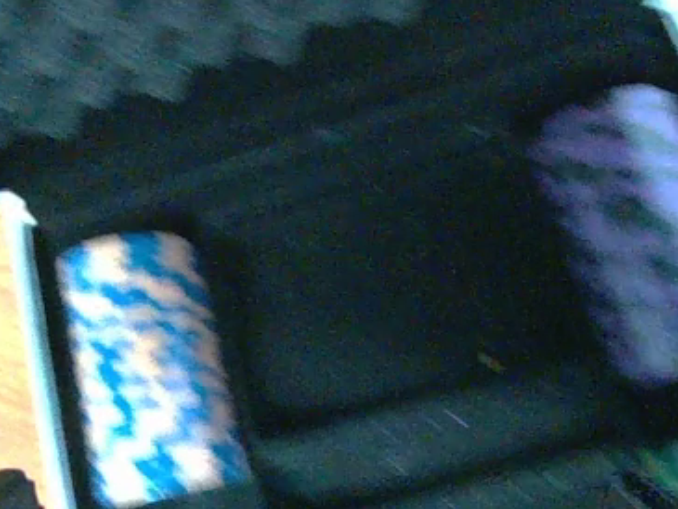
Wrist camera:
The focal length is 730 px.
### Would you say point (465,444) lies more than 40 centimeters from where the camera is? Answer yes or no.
No

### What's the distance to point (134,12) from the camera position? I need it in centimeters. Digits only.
16.2

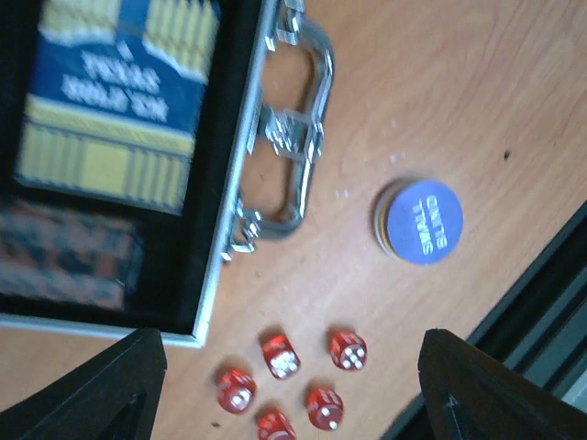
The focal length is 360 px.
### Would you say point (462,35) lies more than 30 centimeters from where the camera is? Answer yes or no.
No

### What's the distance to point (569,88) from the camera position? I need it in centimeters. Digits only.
22.1

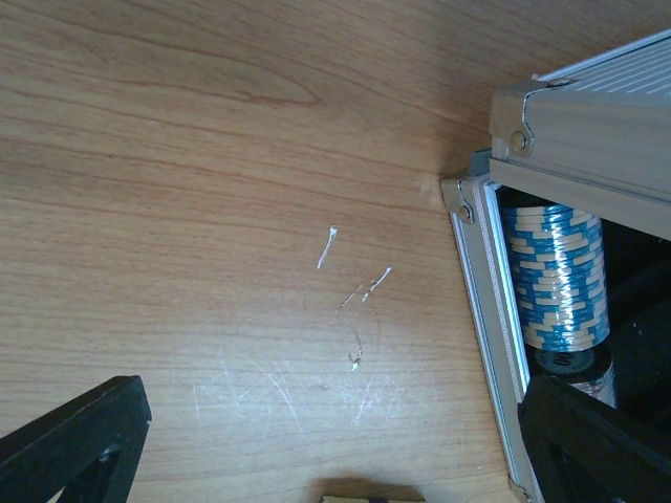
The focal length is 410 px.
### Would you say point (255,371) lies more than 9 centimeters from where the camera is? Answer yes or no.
Yes

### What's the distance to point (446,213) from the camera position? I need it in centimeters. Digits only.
18.8

